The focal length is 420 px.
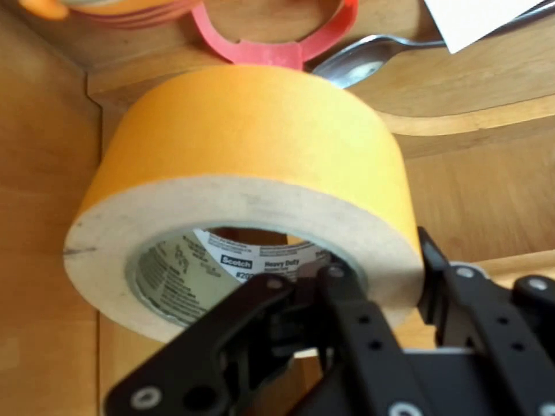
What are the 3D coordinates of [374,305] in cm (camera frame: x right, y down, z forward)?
(2.4, 2.4, 10.3)

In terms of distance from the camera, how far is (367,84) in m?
0.312

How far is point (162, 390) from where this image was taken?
0.273ft

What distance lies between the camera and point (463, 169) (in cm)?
40.0

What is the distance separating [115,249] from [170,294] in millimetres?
44

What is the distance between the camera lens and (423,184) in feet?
1.341

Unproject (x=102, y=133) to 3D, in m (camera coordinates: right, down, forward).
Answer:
(-0.110, -0.047, 0.271)

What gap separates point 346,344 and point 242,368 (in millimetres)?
30

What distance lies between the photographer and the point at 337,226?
11.5 cm

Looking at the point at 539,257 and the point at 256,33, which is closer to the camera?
the point at 539,257

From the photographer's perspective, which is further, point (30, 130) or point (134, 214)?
point (30, 130)

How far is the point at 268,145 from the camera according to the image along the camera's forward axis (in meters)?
0.109

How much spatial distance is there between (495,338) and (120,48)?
24.1 cm

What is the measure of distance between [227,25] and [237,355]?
7.86 inches

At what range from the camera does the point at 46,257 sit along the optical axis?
21.3 cm

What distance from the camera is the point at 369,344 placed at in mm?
88

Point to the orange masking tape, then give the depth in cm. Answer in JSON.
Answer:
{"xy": [254, 127], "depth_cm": 11.2}

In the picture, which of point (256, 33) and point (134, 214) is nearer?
point (134, 214)
